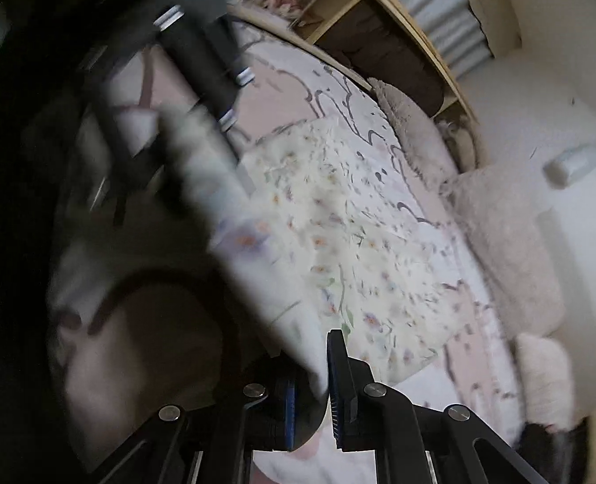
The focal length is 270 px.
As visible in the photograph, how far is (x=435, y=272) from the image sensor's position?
447mm

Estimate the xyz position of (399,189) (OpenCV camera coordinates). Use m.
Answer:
(0.217, -0.116, 0.557)

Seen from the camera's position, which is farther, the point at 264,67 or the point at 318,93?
the point at 318,93

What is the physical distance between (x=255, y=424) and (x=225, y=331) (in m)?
0.08

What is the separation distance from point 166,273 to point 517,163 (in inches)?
58.09

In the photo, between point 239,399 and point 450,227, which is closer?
point 239,399

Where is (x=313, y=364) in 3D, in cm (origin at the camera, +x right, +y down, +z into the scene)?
(0.5, 4.3, 8.9)

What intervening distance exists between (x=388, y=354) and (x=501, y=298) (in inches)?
29.31

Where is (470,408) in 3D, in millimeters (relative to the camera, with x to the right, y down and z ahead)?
(264, 250, 301)

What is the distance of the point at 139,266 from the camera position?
0.14 m

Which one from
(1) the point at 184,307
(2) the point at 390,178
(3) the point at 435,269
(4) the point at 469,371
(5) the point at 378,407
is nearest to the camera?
(5) the point at 378,407

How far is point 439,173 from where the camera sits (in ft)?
2.57

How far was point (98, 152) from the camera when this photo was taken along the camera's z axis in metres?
0.07

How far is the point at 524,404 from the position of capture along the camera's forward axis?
47.9 centimetres

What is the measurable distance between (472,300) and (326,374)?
23.56 inches

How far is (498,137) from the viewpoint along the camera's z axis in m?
1.05

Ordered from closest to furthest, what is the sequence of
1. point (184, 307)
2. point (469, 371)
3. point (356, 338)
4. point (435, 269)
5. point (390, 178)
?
point (184, 307), point (356, 338), point (469, 371), point (435, 269), point (390, 178)

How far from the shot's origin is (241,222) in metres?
0.10

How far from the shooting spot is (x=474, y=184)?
82.0 cm

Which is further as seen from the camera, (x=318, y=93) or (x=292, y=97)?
(x=318, y=93)

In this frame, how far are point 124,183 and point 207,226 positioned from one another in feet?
0.11

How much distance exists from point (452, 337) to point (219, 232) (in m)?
0.41

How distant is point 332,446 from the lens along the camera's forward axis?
5.76 inches
